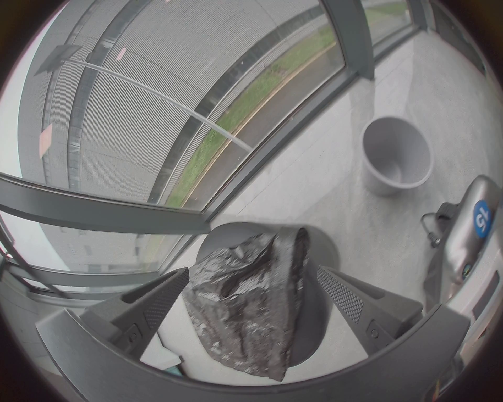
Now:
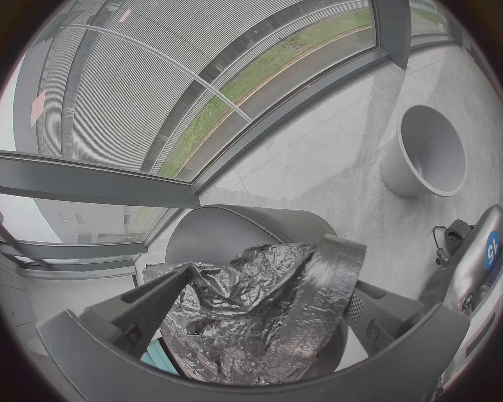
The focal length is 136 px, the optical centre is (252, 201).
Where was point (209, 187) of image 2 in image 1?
[218, 214]
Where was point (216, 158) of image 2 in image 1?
[222, 188]
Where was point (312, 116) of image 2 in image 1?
[298, 143]
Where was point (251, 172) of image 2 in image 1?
[253, 197]
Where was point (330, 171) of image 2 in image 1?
[319, 187]
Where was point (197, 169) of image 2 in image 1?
[206, 199]
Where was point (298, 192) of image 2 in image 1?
[295, 209]
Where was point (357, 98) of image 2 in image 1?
[334, 119]
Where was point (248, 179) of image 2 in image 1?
[252, 203]
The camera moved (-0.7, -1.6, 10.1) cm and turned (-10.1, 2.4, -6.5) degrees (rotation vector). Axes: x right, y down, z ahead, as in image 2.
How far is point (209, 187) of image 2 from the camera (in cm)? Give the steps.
Same point in image 1: (218, 214)
Lens distortion: small
Corrected for the turn = (218, 214) rotated by (10.1, -2.4, 6.5) degrees = (212, 186)
Parallax in x = 212 - 209 = 3 px, too small to triangulate
Depth ≈ 79.3 cm
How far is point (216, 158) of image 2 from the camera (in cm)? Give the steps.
Same point in image 1: (222, 188)
Lens distortion: small
Corrected for the turn = (222, 188) rotated by (10.1, -2.4, 6.5) degrees = (218, 159)
Parallax in x = 218 - 216 = 2 px, too small to triangulate
Depth ≈ 71.1 cm
